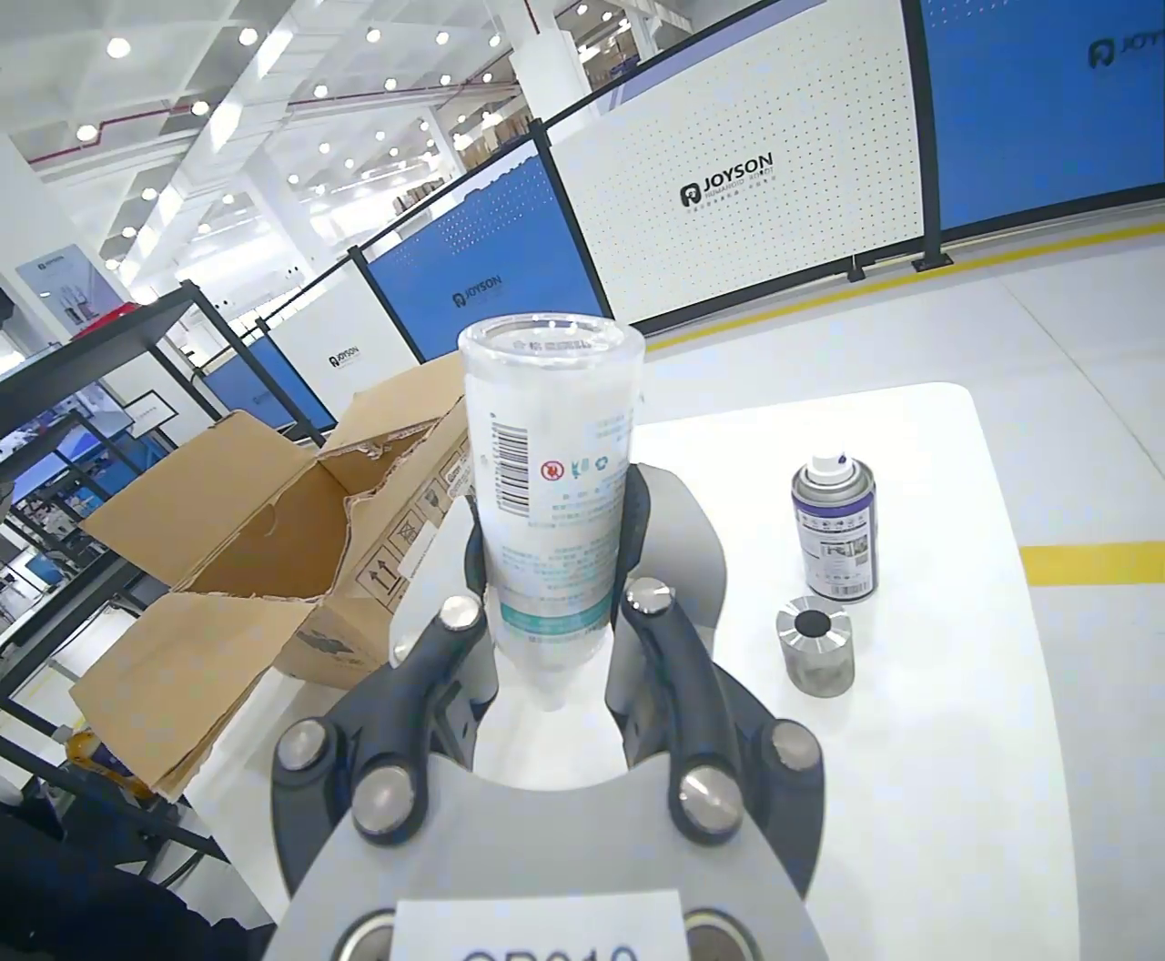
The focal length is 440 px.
[request] Give an estimate of the overall length of the small slotted metal cylinder at 815,629.
[reply] 5.9 cm
[request] Is it the box at 285,551 or the small slotted metal cylinder at 815,629 that's farther from the camera?
[reply] the box
[request] how wide would u say the small slotted metal cylinder at 815,629 is
[reply] 3.7 cm
